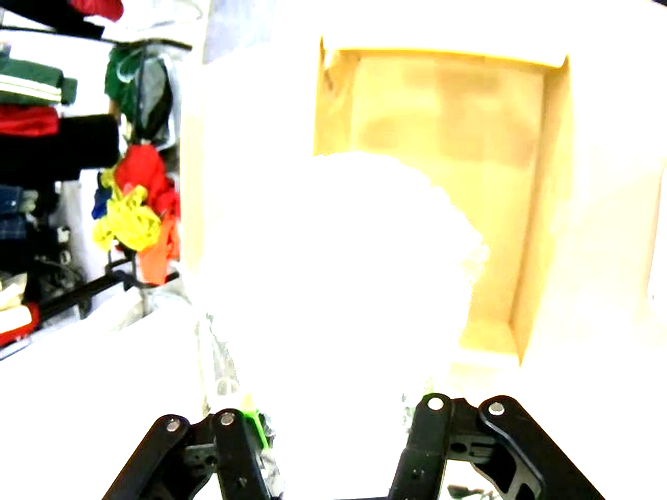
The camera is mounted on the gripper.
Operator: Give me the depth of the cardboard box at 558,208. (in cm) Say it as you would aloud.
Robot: Twenty-four centimetres.
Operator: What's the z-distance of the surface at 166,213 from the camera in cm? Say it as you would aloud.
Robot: One hundred thirty-six centimetres.
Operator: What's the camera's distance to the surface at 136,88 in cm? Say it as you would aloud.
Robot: One hundred twenty-three centimetres.
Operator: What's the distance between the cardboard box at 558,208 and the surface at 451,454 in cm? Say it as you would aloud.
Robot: Twenty-one centimetres.
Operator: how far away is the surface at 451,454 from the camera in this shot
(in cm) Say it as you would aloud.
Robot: Ten centimetres.
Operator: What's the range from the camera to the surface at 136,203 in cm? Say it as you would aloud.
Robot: One hundred twenty-nine centimetres.
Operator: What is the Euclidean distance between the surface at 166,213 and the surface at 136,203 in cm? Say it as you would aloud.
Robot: Thirteen centimetres.
